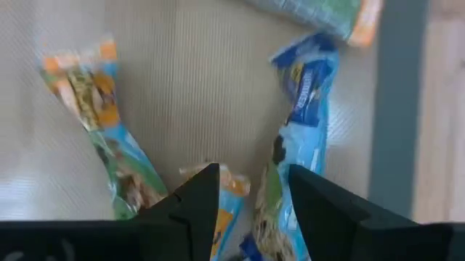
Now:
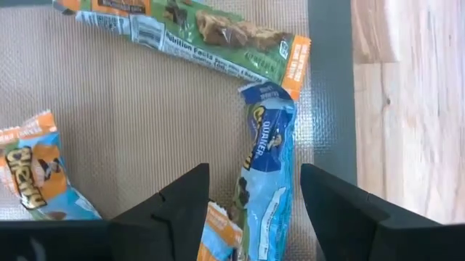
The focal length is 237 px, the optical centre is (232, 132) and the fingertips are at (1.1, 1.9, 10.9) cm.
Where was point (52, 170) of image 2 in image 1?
[109, 101]
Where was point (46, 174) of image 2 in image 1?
[103, 103]
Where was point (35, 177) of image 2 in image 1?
[94, 103]
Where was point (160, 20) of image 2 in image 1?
out of view
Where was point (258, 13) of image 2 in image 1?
out of view
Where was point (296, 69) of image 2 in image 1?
[370, 12]
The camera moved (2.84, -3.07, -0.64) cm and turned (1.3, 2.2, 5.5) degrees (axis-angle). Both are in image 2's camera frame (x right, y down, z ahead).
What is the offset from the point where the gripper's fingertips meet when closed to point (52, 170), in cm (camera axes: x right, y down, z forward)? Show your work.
Match in image 1: (109, 101)
Lens distortion: small
With the camera's turn undone = (109, 101) rotated by (-1.3, -2.2, -5.5) degrees = (95, 118)
Parallax in y = 118 − 170 = -52 px
Pixels from centre = 118 − 132 = -14 px
Depth = (focal length × move down − pixels from centre × move ahead) / parallax = (237 × (-3.07) − (-14) × (-0.64)) / (-52) = (-727.59 − 8.96) / (-52) = -736.55 / (-52) = 14.2 cm
Right of the camera = (x − centre x) × depth / focal length = (52 − 232) × 14.2 / 237 = -10.8 cm
Down from the camera = (y − centre y) × depth / focal length = (170 − 132) × 14.2 / 237 = 2.3 cm
From the fingertips = (right, down, depth) − fingertips = (-10.8, 2.3, 14.2) − (1.1, 1.9, 10.9) = (-11.9, 0.4, 3.3) cm
Would the fingertips close on that exact spot? no
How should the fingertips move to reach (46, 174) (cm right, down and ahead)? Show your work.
Match in image 1: (103, 103)
Lens distortion: small
With the camera's turn undone = (103, 103) rotated by (-1.3, -2.2, -5.5) degrees = (89, 121)
Parallax in y = 121 − 174 = -53 px
Pixels from centre = 121 − 132 = -11 px
Depth = (focal length × move down − pixels from centre × move ahead) / parallax = (237 × (-3.07) − (-11) × (-0.64)) / (-53) = (-727.59 − 7.04) / (-53) = -734.63 / (-53) = 13.9 cm
Right of the camera ≈ -11.1 cm
Down from the camera ≈ 2.5 cm
From the fingertips = (right, down, depth) − fingertips = (-11.1, 2.5, 13.9) − (1.1, 1.9, 10.9) = (-12.2, 0.6, 3.0) cm
Would the fingertips close on that exact spot? no
